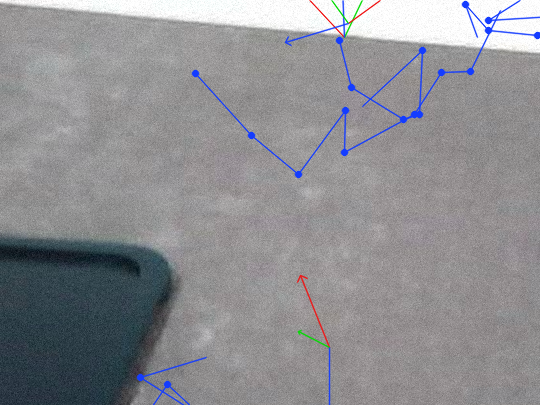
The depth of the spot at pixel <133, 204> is 17.9 inches.
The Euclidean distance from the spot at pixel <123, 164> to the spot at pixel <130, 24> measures 9.9 inches.
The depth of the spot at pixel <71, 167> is 19.2 inches.
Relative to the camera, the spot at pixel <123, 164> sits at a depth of 19.4 inches.
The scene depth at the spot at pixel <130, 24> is 28.1 inches.
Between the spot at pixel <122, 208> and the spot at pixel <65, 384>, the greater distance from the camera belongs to the spot at pixel <122, 208>.
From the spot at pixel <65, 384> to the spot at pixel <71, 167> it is 7.4 inches.
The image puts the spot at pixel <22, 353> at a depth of 13.4 inches.
